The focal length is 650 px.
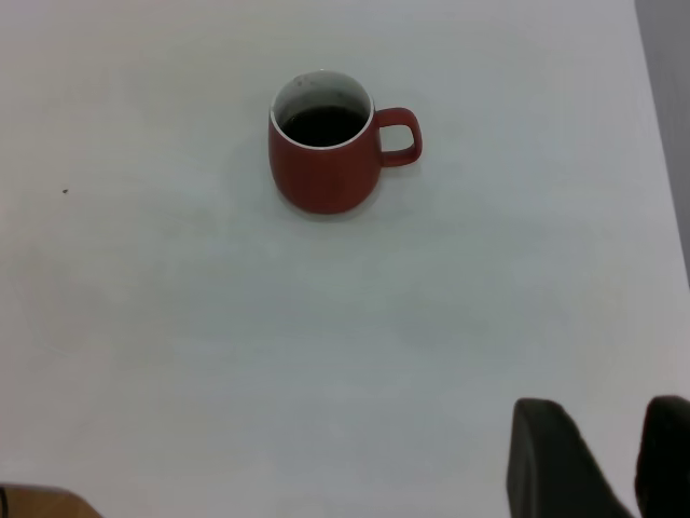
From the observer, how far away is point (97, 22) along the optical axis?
2.235 ft

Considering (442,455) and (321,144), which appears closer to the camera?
(442,455)

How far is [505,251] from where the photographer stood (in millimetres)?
558

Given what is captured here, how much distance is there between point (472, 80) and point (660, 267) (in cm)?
24.8

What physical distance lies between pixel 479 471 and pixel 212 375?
0.690ft

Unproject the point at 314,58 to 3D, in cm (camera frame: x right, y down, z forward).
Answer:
(-2.5, -20.7, 66.1)

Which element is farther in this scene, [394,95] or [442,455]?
[394,95]

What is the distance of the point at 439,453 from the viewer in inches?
18.88

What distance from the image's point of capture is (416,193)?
586mm

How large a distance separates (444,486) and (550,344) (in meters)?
0.140

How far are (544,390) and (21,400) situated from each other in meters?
0.395

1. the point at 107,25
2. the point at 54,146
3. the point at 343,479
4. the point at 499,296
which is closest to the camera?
the point at 343,479

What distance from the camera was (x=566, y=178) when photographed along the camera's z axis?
1.950 ft

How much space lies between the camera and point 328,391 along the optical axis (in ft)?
1.643

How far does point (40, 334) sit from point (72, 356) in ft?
0.113

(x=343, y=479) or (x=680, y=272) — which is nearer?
(x=343, y=479)

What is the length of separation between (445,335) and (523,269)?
0.299 ft

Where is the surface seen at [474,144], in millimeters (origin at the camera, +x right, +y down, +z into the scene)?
(126, -112, 612)

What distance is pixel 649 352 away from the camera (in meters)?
0.517

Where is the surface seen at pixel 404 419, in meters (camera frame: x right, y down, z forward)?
(0.049, 0.116, 0.491)

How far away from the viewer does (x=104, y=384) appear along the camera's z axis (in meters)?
0.503

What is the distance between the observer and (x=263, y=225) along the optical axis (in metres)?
0.571

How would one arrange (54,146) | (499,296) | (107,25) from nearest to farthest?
(499,296) → (54,146) → (107,25)
